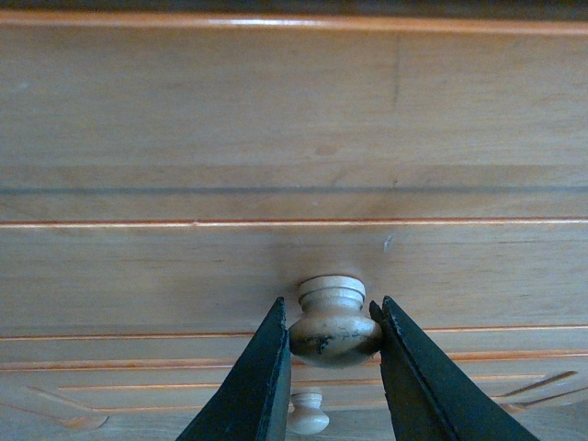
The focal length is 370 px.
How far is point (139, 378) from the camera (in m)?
0.169
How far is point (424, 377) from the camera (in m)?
0.068
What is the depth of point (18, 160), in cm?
5.9
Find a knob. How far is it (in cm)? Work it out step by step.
Pixel: (334, 328)
Edge pixels: (335, 275), (335, 367)
Apparent size = 367 - 275 = 92 px
Physical size ≈ 2.2 cm
Depth = focal length × physical size / apparent size = 370 × 2.2 / 92 = 8.8 cm
